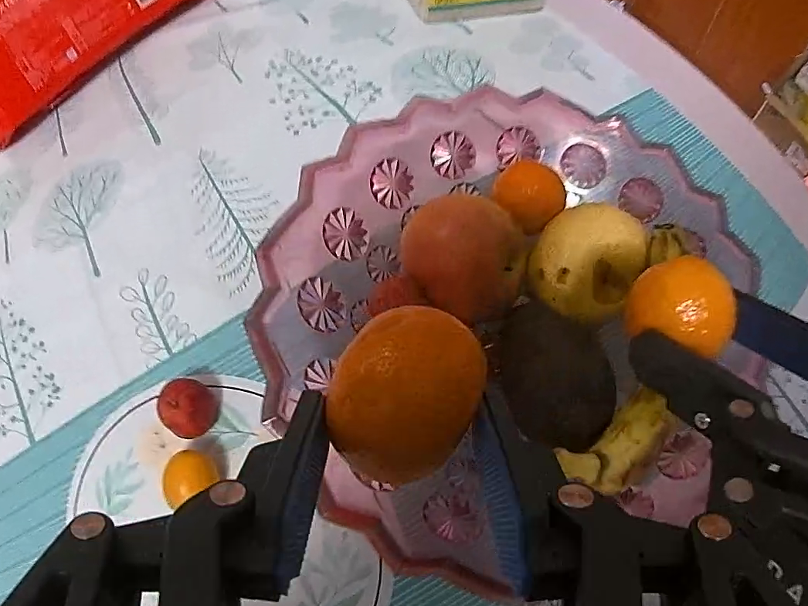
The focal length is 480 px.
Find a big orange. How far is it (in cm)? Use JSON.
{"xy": [406, 383], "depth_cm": 10.2}
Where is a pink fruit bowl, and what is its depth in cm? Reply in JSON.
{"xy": [334, 244], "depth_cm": 25.3}
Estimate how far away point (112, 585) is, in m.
0.06
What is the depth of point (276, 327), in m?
0.21
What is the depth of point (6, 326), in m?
0.28
